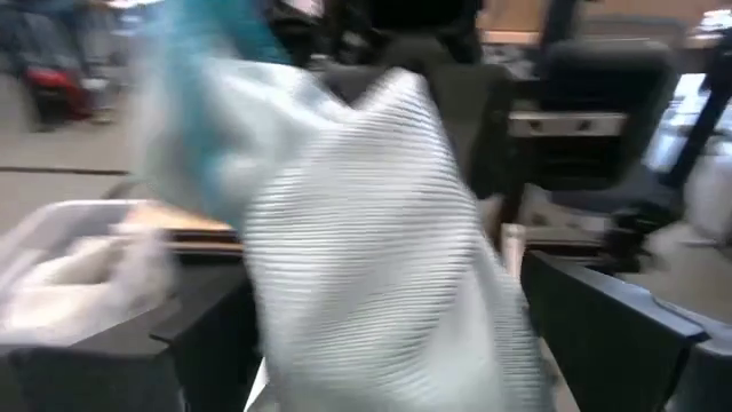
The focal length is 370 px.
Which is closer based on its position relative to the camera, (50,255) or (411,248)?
(411,248)

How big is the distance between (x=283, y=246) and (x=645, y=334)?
0.069 meters

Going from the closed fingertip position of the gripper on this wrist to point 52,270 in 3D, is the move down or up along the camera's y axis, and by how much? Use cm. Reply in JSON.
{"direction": "down", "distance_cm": 5.7}

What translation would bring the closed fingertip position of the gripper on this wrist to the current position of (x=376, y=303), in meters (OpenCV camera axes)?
(-0.009, -0.001, -0.036)

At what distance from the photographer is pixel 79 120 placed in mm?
3657

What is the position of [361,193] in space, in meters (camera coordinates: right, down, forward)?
(-0.001, -0.003, 0.075)

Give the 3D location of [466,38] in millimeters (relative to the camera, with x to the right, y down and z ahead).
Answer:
(42, -75, 160)

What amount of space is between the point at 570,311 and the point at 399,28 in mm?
134

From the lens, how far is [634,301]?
0.072 m

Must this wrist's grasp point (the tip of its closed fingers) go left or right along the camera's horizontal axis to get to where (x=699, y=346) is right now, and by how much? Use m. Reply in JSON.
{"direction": "right", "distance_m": 0.041}

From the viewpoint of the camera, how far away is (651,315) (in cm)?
6.6

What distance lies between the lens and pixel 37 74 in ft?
10.899

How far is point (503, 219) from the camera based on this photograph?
0.607 meters

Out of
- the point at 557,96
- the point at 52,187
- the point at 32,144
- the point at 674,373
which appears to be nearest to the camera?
the point at 674,373

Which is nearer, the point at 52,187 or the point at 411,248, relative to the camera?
the point at 411,248

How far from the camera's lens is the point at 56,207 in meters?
0.547

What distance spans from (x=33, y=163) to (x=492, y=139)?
392.0cm

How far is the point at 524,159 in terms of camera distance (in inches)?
6.85

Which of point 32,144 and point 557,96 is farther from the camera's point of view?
point 32,144

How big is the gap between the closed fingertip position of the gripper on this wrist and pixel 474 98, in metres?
0.072

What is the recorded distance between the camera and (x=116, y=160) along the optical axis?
299.9 cm

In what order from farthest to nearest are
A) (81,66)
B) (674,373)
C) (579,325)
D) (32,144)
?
(81,66) → (32,144) → (579,325) → (674,373)

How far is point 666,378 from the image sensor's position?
62 millimetres

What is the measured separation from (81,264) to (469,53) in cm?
55.0

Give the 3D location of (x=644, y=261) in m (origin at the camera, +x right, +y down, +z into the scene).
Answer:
(0.485, 0.089, 0.646)

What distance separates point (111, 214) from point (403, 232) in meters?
0.649

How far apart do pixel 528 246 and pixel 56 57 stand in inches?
178.59
